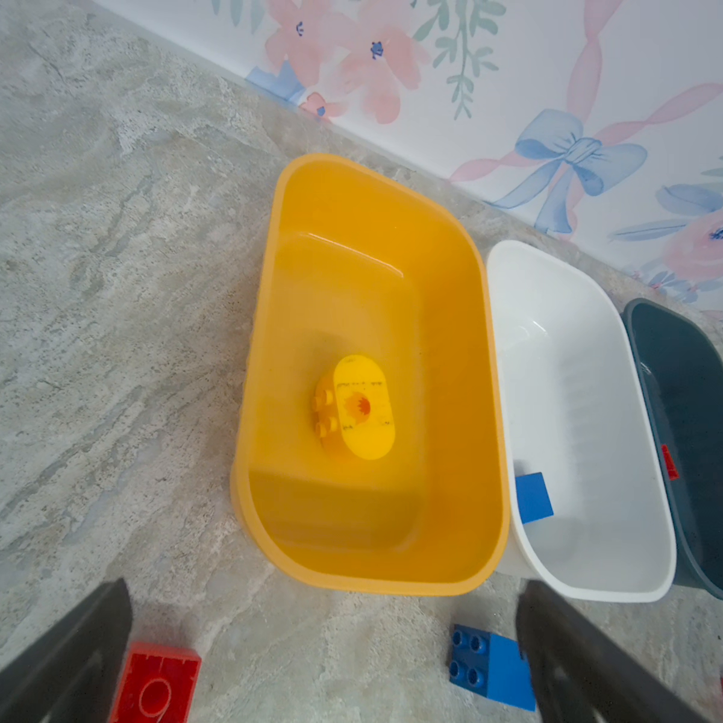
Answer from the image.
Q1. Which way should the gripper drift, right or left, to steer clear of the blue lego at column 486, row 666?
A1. Left.

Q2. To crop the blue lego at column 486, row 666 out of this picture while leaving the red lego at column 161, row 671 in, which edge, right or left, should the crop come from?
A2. Right.

